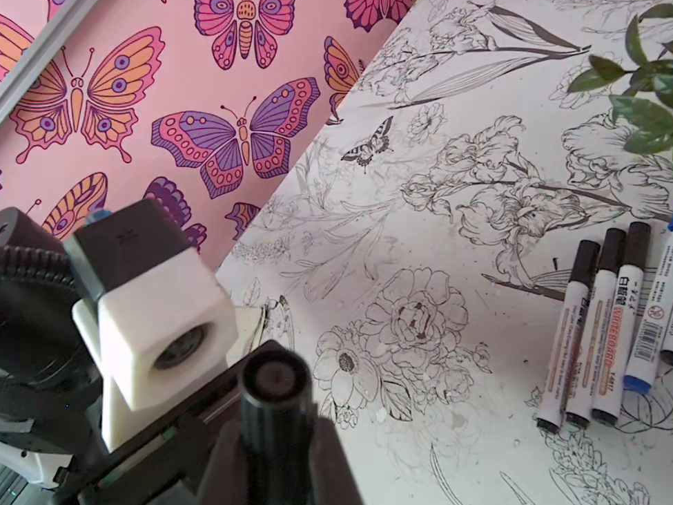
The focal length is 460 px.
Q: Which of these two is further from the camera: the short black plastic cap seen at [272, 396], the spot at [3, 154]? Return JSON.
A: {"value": "spot at [3, 154]"}
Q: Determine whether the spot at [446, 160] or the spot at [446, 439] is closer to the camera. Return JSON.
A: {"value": "spot at [446, 439]"}
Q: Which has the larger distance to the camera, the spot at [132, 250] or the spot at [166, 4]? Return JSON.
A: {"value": "spot at [166, 4]"}
